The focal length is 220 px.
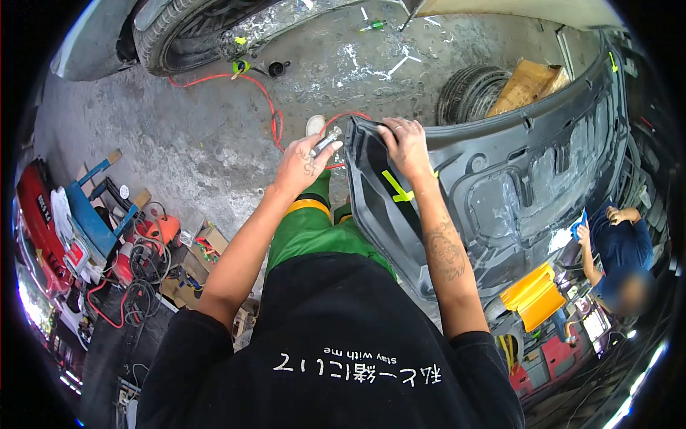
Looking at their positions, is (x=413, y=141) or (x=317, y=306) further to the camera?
(x=413, y=141)

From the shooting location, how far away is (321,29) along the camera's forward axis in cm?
80.9

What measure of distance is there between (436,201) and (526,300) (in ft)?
4.990

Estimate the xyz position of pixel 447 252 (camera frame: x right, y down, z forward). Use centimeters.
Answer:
(16.5, 5.7, 34.3)

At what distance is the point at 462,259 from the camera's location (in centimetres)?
33.3

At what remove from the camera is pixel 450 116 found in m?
0.959

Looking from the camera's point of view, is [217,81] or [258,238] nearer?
[258,238]

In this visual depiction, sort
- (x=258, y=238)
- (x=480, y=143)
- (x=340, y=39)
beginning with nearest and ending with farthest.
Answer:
(x=258, y=238), (x=480, y=143), (x=340, y=39)

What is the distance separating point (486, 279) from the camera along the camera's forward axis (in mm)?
796

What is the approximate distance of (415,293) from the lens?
73.0cm

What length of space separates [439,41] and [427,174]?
1.091 metres

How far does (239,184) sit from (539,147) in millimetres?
1600

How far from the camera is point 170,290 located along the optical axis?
161.5 cm

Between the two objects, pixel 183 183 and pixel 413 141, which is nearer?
pixel 413 141

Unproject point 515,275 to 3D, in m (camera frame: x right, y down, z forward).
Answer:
(0.809, 0.277, 0.825)

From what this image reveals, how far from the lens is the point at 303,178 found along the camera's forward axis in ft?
1.255

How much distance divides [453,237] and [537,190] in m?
0.621

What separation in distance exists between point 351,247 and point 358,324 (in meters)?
0.289

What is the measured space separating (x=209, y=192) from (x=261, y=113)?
27.80 inches

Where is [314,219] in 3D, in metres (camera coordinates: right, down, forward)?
(-0.095, 0.001, 0.581)

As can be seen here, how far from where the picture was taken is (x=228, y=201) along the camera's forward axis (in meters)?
1.383

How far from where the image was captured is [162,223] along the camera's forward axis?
130.4 cm

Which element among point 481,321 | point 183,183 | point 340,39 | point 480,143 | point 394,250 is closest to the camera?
point 481,321
